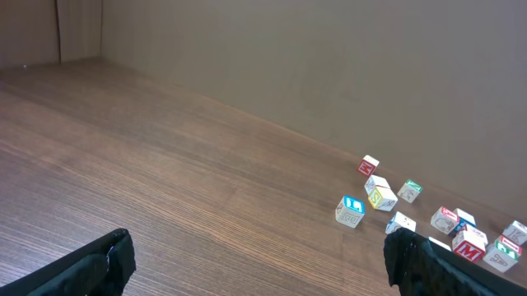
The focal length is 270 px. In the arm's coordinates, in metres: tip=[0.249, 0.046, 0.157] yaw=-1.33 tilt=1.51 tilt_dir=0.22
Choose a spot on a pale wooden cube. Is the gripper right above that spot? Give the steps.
Pale wooden cube: pixel (350, 210)
Going straight down, the gripper lands: below the image
Gap right in the image ≈ 0.175 m
Gap up in the image ≈ 0.222 m
Image right, in the arm's axes = (cos(yaw), sin(yaw)) = (cos(-1.33), sin(-1.33)) = (0.238, -0.971)
Image up, in the arm's axes = (-sin(yaw), cos(yaw)) = (0.971, 0.238)
Move = gap right × image right + gap up × image up = 0.175 × (0.238, -0.971) + 0.222 × (0.971, 0.238) = (0.257, -0.117) m
New position = tip + move = (0.249, 0.046) + (0.257, -0.117) = (0.506, -0.071) m
Length of the move = √(0.257² + (-0.117)²) = 0.282 m
Lined up (within 0.02 m)? 0.282 ≥ 0.02, so no
